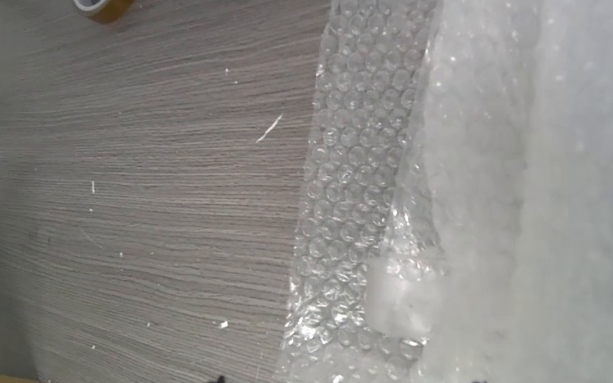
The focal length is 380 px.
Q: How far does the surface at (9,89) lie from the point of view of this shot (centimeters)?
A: The surface at (9,89) sits about 46.4 centimeters away.
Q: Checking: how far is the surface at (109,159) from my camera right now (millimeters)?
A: The surface at (109,159) sits about 335 millimeters away.
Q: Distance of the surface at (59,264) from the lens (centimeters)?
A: That's 36.4 centimeters.
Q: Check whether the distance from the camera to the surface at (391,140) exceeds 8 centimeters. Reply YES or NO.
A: YES
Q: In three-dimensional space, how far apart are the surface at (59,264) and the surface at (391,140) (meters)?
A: I get 0.324 meters.
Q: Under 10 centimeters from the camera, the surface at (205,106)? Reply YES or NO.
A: NO
